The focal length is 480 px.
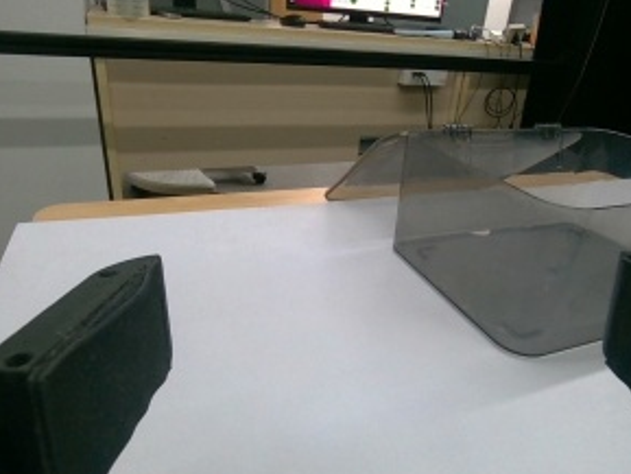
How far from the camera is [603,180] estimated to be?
0.442m

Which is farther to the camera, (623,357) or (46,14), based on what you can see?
(46,14)

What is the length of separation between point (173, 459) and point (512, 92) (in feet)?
5.847

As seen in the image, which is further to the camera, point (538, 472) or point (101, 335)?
point (538, 472)

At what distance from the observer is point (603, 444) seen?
0.722 ft

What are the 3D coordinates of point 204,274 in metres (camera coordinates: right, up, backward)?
(-0.080, -0.027, -0.347)

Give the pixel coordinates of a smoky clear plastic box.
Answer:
[573, 245]

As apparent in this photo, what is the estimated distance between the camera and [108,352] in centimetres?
7.0

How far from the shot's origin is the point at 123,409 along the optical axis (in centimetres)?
7.4

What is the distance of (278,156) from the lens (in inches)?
60.98

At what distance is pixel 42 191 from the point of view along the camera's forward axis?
1317mm

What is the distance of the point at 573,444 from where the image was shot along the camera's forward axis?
8.67 inches

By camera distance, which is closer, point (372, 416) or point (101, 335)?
point (101, 335)

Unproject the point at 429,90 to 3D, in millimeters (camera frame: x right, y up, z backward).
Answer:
(385, 494, -1594)

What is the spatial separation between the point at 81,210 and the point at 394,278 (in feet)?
1.057

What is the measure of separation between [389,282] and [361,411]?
13.2 cm

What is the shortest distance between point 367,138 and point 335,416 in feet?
4.801

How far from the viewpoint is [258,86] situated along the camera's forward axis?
1.417 m
